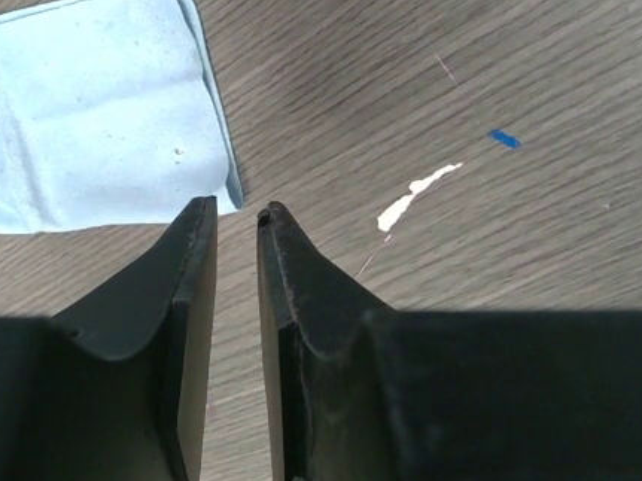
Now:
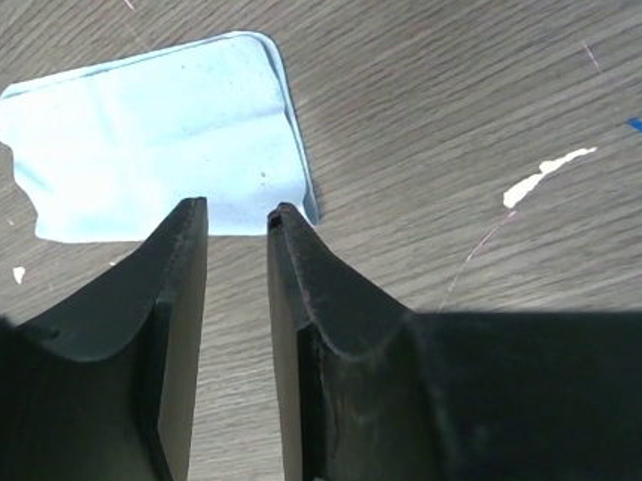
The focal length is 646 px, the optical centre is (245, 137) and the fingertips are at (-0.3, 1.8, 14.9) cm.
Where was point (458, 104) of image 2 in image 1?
[319, 130]
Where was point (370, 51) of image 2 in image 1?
[222, 80]
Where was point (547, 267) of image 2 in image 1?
[429, 288]
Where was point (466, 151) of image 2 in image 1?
[334, 177]
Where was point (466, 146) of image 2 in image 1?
[333, 173]
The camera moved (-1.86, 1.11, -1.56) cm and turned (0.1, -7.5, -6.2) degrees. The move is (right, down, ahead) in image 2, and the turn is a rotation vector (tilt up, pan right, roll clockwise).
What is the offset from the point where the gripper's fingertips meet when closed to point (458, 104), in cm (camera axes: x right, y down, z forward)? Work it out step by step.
Same point in image 1: (319, 130)
Lens distortion: small
Without the rotation = (319, 130) rotated by (-0.1, 7.5, 6.2) degrees = (407, 144)
Shift in x = 407 - 458 = -51 px
Pixels from centre = 407 - 245 = 162 px
Depth = (focal length * move right - pixels from centre * move ahead) / shift = (646 * (-1.86) - 162 * (-1.56)) / (-51) = (-1201.56 - (-252.72)) / (-51) = -948.84 / (-51) = 18.6 cm
Right of the camera = (x - centre x) * depth / focal length = (458 - 245) * 18.6 / 646 = 6.1 cm
Down from the camera = (y - centre y) * depth / focal length = (104 - 137) * 18.6 / 646 = -1.0 cm
Offset = (right, down, depth) - fingertips = (6.1, -1.0, 18.6) - (-0.3, 1.8, 14.9) = (6.4, -2.8, 3.7) cm
Between the fingers? no
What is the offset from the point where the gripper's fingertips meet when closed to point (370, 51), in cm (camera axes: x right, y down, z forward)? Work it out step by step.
Same point in image 1: (222, 80)
Lens distortion: small
Without the rotation = (222, 80) rotated by (-0.1, 7.5, 6.2) degrees = (313, 83)
Shift in x = 313 - 370 = -57 px
Pixels from centre = 313 - 245 = 68 px
Depth = (focal length * move right - pixels from centre * move ahead) / shift = (646 * (-1.86) - 68 * (-1.56)) / (-57) = (-1201.56 - (-106.08)) / (-57) = -1095.48 / (-57) = 19.2 cm
Right of the camera = (x - centre x) * depth / focal length = (370 - 245) * 19.2 / 646 = 3.7 cm
Down from the camera = (y - centre y) * depth / focal length = (51 - 137) * 19.2 / 646 = -2.6 cm
Offset = (right, down, depth) - fingertips = (3.7, -2.6, 19.2) - (-0.3, 1.8, 14.9) = (4.0, -4.4, 4.3) cm
Between the fingers? no
